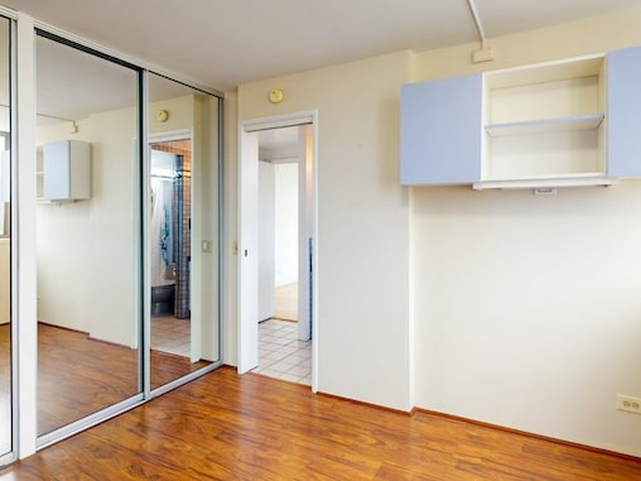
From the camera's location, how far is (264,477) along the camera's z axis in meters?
2.14

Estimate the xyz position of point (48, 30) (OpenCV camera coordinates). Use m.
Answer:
(-1.67, -1.29, 2.31)

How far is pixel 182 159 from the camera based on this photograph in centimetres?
340

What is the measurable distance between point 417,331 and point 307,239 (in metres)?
2.17

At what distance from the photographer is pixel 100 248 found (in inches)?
114

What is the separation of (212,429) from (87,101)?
8.09 feet

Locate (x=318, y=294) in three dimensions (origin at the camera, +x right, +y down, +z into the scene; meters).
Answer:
(-0.01, 0.43, 3.09)

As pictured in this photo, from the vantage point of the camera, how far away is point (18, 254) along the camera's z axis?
2.27 meters

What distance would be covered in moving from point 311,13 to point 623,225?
2.20m

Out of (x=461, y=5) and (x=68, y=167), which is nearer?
(x=461, y=5)

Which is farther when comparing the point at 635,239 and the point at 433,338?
the point at 433,338

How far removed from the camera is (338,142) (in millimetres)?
2933

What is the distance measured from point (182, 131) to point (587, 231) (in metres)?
3.21

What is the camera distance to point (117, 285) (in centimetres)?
299

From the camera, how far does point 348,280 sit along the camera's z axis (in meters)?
2.96

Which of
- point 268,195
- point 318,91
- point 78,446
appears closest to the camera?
point 78,446

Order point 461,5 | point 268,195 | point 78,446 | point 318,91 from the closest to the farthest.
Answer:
point 461,5 → point 78,446 → point 318,91 → point 268,195

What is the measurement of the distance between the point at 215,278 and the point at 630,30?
11.8 feet

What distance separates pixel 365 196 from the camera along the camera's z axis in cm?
285

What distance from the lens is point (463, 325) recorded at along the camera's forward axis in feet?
8.68

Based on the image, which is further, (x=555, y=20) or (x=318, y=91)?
(x=318, y=91)

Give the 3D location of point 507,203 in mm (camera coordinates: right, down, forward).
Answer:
(1242, -246, 2450)

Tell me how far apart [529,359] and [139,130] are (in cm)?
324
